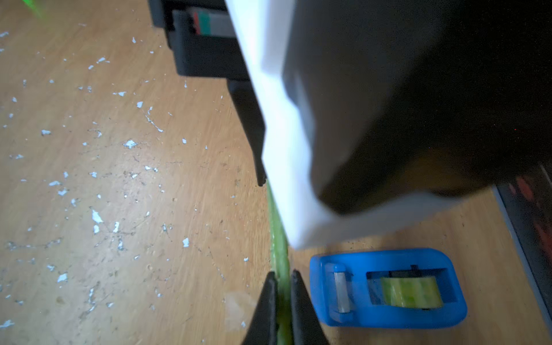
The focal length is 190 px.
Is the spot at pixel (384, 293) less than 0.29 m away from where the picture was taken? yes
Which one is more in the foreground, the spot at pixel (146, 151) or the spot at pixel (80, 304)? the spot at pixel (80, 304)
From the camera's point of view, is the spot at pixel (56, 199) or the spot at pixel (75, 88) farther away? the spot at pixel (75, 88)
Estimate the distance that separates the spot at pixel (384, 293) and the spot at pixel (80, 304). I need it in m. 0.239 m
What distance separates the spot at pixel (355, 279) from the camera in m? 0.160 m
What's the camera depth reading for the spot at pixel (54, 284) in m? 0.152 m
Give me the direct distance from the spot at pixel (56, 199) to the spot at pixel (75, 88). I need it in m. 0.126 m
